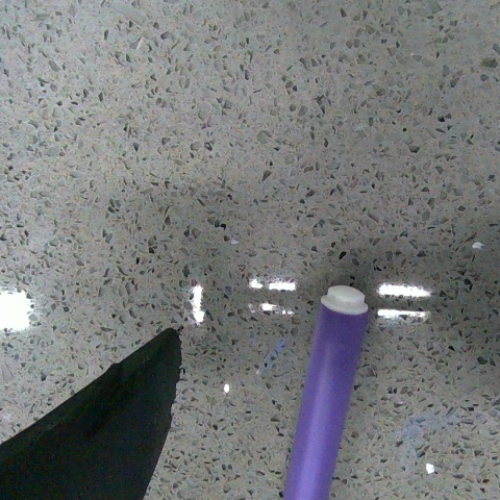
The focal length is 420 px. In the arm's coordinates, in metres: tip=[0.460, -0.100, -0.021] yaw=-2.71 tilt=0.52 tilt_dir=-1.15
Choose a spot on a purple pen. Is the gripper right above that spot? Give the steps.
Purple pen: at (328, 396)
Where the gripper would land: (340, 328)
Offset right in the picture ≈ -0.003 m
Offset up in the picture ≈ -0.021 m
Picture right, in the arm's axes = (cos(yaw), sin(yaw)) = (cos(-2.71), sin(-2.71)) = (-0.908, -0.418)
Picture up, in the arm's axes = (-sin(yaw), cos(yaw)) = (0.418, -0.908)
Move = offset right × picture right + offset up × picture up = -0.003 × (-0.908, -0.418) + (-0.021) × (0.418, -0.908) = (-0.006, 0.020) m
Goal = tip + move = (0.460, -0.100) + (-0.006, 0.020) = (0.454, -0.080) m
Distance to move = √((-0.006)² + 0.020²) = 0.021 m
Lined up (within 0.02 m)? 0.021 ≥ 0.02, so no
